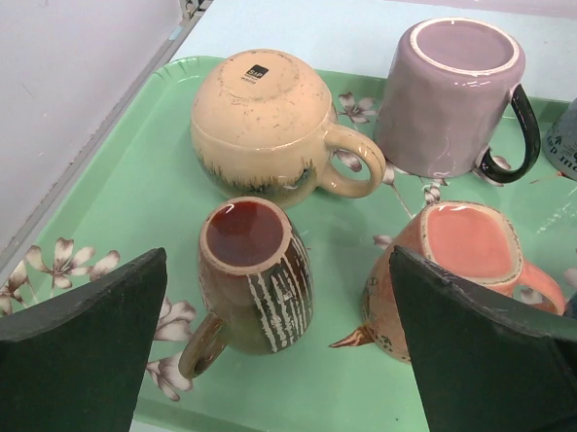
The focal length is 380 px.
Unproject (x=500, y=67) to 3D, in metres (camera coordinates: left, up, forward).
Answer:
(-0.131, 0.092, 0.235)

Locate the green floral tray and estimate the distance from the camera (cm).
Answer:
(155, 163), 31.2 cm

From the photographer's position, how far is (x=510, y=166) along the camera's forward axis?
30.2cm

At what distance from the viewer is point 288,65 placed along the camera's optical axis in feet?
0.778

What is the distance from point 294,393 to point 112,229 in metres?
0.173

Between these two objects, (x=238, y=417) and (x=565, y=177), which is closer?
(x=238, y=417)

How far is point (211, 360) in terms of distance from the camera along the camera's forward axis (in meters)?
0.208

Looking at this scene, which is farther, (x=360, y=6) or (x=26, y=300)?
(x=360, y=6)

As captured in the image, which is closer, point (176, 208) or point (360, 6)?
point (176, 208)

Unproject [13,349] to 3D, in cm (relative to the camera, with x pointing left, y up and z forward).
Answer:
(4.9, -2.4, 6.6)

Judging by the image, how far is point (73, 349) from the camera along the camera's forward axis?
85 mm

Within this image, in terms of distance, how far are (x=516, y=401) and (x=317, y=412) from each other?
0.509 feet

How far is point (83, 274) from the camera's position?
0.257 meters

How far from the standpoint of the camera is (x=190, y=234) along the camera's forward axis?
0.273 m

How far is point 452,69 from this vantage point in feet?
0.770

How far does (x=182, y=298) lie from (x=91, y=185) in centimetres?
12.4

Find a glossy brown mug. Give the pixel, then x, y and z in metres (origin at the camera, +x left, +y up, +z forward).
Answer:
(256, 289), at (0.014, -0.032, 0.166)

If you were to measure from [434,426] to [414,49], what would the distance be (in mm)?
222

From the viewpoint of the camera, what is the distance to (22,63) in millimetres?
305
